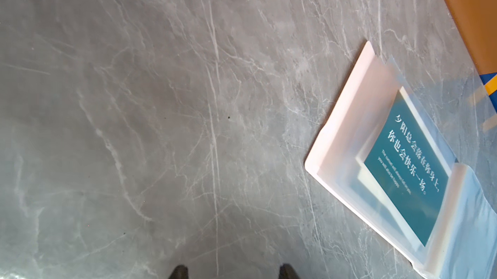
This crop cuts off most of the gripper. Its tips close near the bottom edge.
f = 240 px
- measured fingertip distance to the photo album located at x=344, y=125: 18.5cm
